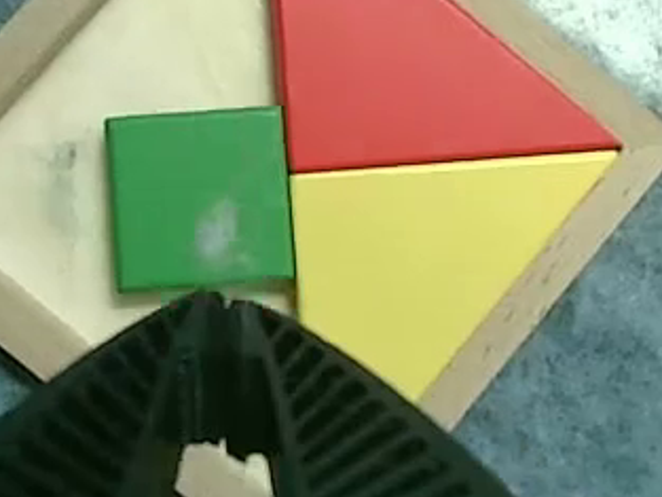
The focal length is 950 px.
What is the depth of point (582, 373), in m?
0.20
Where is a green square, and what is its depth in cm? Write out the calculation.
Location: (199, 176)
Endpoints: (113, 205), (288, 193)
Span in pixels = √((288 - 113)² + (205 - 193)²) = 175 px
True span ≈ 3.4 cm
Depth = focal length × true span / span in pixels = 950 × 3.4 / 175 = 18.5 cm
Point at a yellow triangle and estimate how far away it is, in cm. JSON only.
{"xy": [405, 250], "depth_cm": 18.9}
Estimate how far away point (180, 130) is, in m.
0.19
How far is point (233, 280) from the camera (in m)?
0.18
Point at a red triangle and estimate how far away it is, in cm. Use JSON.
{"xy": [392, 75], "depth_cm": 19.1}
